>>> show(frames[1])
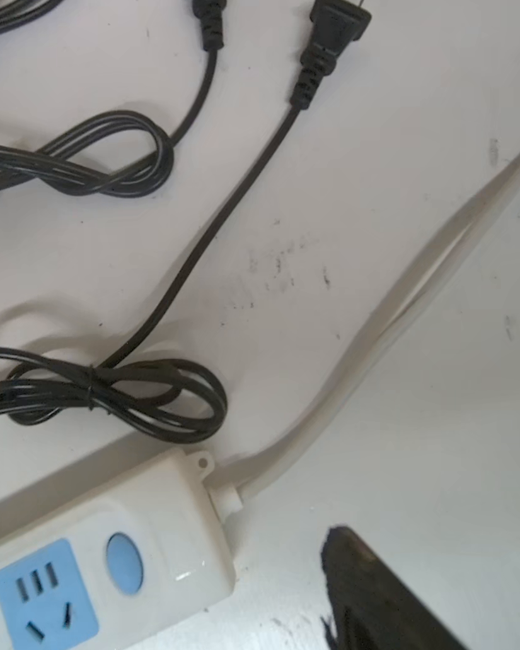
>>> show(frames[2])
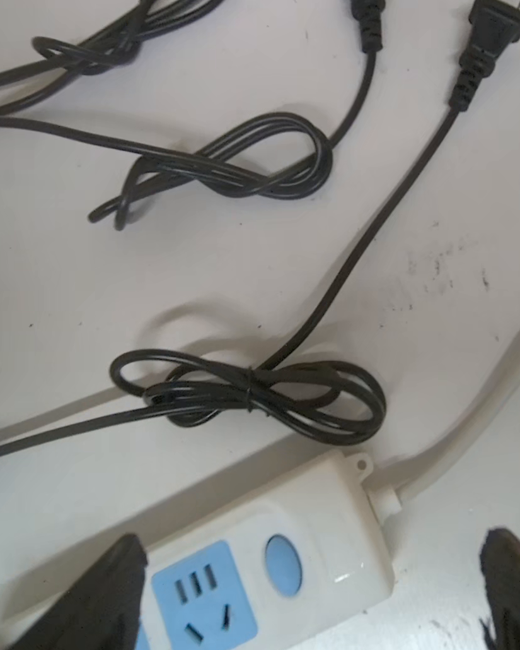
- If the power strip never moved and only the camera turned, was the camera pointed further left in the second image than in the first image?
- Yes
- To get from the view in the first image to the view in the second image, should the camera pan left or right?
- Left
